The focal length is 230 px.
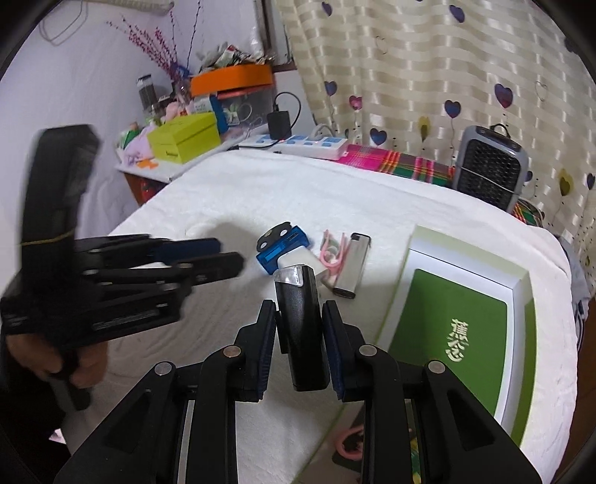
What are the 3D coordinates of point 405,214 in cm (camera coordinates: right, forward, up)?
(13.7, 26.5, 4.4)

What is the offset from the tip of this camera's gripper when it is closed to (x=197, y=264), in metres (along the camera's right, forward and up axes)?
(-0.062, 0.002, 0.027)

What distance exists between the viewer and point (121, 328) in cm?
7.5

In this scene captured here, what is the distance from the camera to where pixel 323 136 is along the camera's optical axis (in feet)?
1.55

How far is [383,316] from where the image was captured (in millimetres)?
181

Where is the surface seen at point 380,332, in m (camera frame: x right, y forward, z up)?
(0.068, 0.169, -0.068)

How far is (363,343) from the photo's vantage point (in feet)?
0.27

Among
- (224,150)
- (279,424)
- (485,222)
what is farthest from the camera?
(224,150)

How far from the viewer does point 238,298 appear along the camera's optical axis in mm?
213

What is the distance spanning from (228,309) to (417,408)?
0.18m

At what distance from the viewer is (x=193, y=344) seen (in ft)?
0.59

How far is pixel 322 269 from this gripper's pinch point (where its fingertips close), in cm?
8.0

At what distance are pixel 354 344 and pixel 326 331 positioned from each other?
0.02m

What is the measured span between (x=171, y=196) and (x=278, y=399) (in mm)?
386

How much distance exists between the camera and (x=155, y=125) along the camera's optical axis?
68.9cm

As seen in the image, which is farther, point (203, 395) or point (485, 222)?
point (485, 222)

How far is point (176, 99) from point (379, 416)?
46.38 inches

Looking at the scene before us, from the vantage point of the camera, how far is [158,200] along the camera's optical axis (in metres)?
0.38

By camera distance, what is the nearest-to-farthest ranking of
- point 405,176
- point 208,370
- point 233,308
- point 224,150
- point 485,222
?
1. point 208,370
2. point 233,308
3. point 485,222
4. point 405,176
5. point 224,150

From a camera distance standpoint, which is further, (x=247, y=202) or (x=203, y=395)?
(x=247, y=202)

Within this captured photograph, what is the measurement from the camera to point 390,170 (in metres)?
0.39

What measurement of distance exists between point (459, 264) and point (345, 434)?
0.19m

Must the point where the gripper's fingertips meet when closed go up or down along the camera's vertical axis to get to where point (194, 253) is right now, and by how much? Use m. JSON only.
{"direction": "up", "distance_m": 0.033}

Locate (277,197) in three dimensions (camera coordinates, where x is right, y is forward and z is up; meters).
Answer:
(-0.028, 0.318, 0.073)

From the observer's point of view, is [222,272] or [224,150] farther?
[224,150]

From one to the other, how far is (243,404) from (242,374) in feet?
0.35

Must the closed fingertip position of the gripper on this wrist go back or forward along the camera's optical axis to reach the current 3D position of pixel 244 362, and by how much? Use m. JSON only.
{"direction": "back", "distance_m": 0.056}
